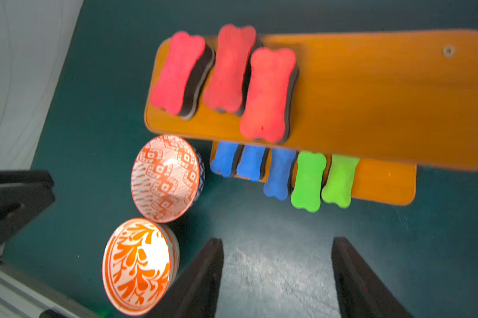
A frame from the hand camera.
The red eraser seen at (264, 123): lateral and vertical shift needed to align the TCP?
0.9 centimetres left / 2.9 centimetres up
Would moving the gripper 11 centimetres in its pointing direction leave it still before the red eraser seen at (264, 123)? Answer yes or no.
no
